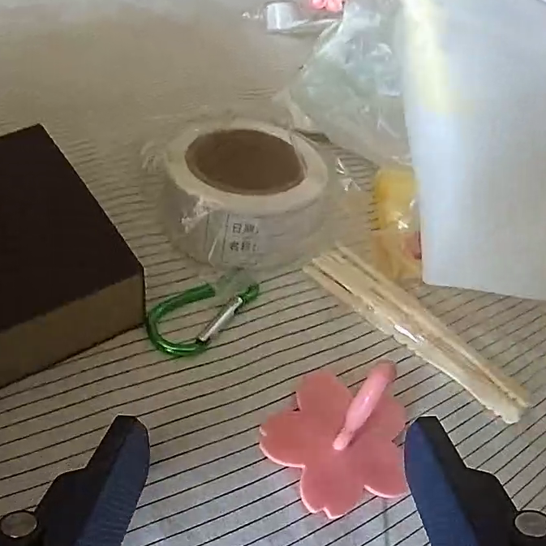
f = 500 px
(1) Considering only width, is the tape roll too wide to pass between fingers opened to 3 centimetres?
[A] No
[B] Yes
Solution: [B]
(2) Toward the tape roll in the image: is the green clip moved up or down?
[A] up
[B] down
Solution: [A]
